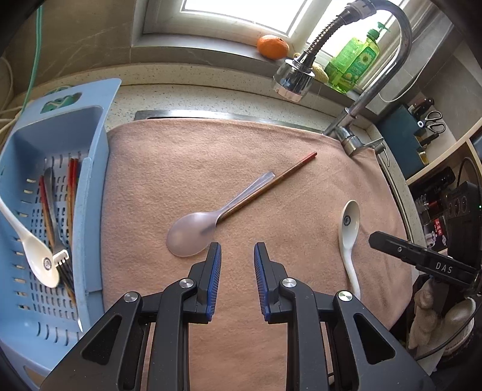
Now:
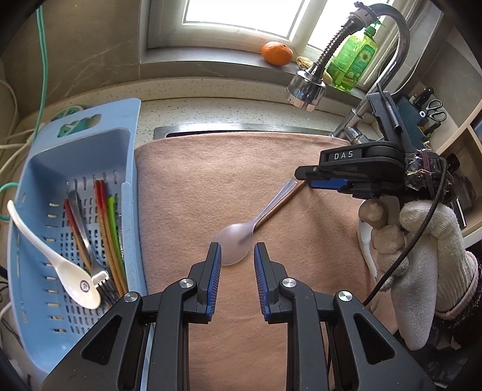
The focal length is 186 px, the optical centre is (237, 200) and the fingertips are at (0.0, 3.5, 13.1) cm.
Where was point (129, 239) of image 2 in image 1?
[81, 213]
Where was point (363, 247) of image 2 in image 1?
[344, 253]
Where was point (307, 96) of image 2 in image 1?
[294, 87]
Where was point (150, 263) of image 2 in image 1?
[106, 245]
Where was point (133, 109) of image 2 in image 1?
[112, 88]
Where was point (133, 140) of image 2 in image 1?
[103, 117]
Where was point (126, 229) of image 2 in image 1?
[80, 202]
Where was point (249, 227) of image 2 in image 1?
[213, 218]
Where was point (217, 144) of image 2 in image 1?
[193, 129]
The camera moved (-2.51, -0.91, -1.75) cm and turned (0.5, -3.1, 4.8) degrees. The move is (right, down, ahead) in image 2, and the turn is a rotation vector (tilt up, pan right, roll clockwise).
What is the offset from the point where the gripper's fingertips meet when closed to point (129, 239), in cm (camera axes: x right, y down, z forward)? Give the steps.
Match in image 1: (81, 213)
Lens distortion: too large to triangulate
Estimated depth ≈ 11.9 cm
Right of the camera ≈ -8.0 cm
Down from the camera ≈ 2.9 cm
From the fingertips = (right, down, depth) - fingertips = (-8.0, 2.9, 11.9) - (0.0, 3.5, 13.1) = (-8.0, -0.6, -1.2) cm
Would the fingertips close on that exact spot? no
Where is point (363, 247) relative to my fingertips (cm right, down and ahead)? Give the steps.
Match in image 1: (344, 253)
Lens distortion: too large to triangulate
Estimated depth ≈ 21.9 cm
Right of the camera ≈ 18.5 cm
Down from the camera ≈ 6.9 cm
From the fingertips = (right, down, depth) - fingertips = (18.5, 6.9, 21.9) - (0.0, 3.5, 13.1) = (18.5, 3.4, 8.8) cm
Would the fingertips close on that exact spot? no
